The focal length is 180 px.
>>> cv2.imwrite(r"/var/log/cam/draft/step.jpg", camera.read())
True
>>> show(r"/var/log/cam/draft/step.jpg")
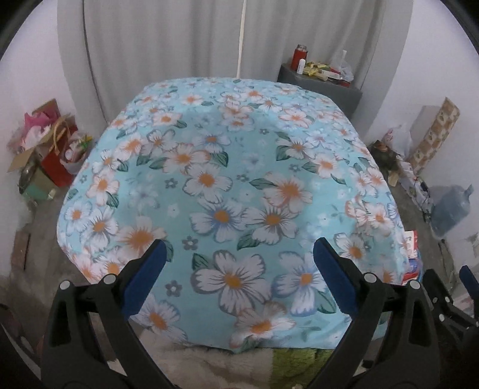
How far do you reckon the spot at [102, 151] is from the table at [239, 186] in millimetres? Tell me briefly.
Just about 270 mm.
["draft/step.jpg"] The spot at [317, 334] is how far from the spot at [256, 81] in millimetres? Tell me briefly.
Roughly 610 mm.
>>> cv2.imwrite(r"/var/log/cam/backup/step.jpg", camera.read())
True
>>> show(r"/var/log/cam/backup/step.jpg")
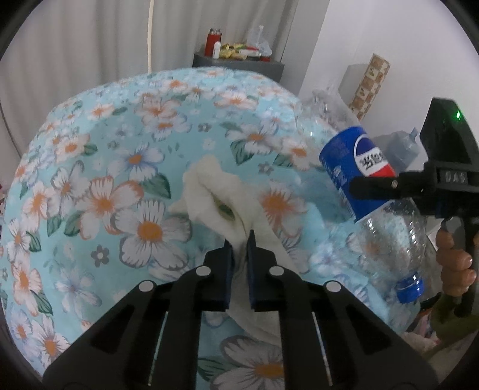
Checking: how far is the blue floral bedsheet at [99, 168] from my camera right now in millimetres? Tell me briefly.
That's 158 mm.
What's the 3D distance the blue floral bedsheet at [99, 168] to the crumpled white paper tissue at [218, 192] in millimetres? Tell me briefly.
approx 145 mm
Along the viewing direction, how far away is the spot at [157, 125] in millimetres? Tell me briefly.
That's 219 mm.
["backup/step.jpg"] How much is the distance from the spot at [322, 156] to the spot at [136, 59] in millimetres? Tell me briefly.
Just about 1073 mm.
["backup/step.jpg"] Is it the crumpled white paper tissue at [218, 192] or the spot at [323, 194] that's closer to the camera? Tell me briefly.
The closer one is the crumpled white paper tissue at [218, 192].
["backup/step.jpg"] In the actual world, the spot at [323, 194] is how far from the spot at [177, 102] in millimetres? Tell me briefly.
About 255 mm.
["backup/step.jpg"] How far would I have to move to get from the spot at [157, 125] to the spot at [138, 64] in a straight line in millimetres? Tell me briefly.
It's about 908 mm.
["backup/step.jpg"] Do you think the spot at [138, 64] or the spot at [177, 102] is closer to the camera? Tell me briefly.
The spot at [177, 102] is nearer.
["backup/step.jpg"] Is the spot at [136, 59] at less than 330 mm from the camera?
no
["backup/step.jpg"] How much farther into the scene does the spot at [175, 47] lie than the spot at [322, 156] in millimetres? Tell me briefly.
It's 593 mm farther away.
